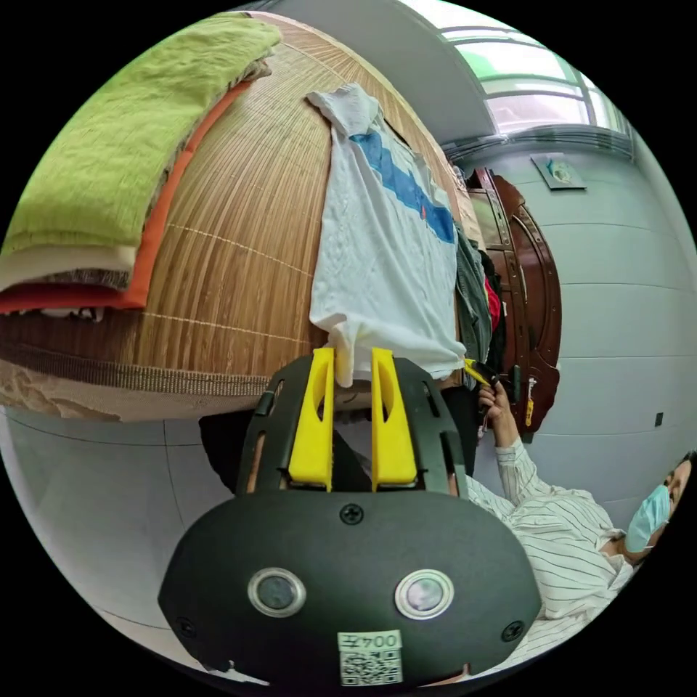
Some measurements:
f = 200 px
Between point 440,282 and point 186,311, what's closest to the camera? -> Point 186,311, I think.
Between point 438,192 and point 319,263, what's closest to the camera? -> Point 319,263, I think.
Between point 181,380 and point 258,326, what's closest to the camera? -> Point 181,380, I think.
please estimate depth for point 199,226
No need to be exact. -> Roughly 12 centimetres.
